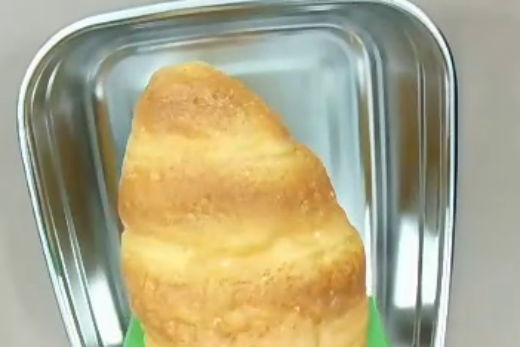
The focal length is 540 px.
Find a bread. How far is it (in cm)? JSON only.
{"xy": [243, 251], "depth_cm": 10.2}
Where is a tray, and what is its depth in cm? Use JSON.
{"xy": [351, 65], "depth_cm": 19.4}
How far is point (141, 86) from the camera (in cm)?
19.3
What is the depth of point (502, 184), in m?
0.22
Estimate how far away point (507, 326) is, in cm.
24.6
